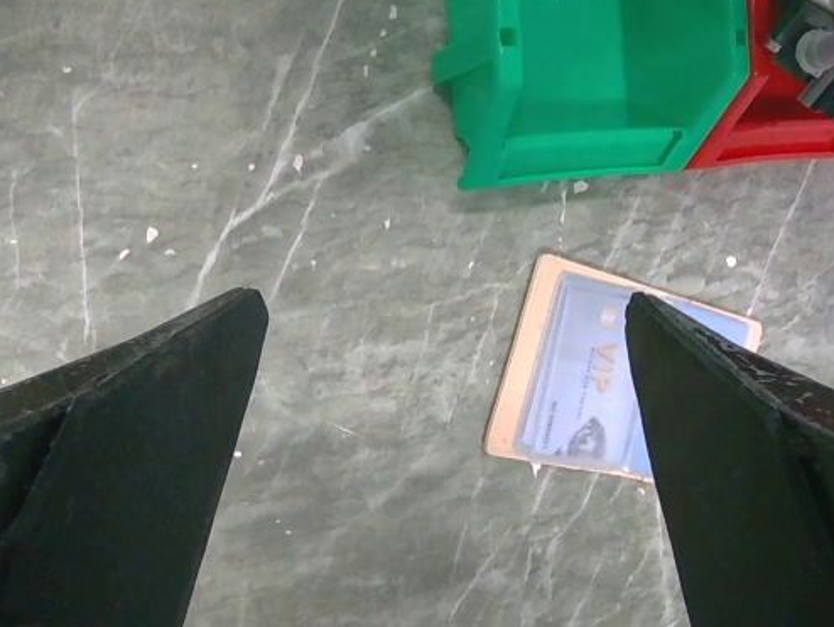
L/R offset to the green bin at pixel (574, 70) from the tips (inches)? Roughly 2.0 inches right.
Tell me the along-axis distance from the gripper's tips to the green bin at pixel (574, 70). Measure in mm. Roughly 201 millimeters.
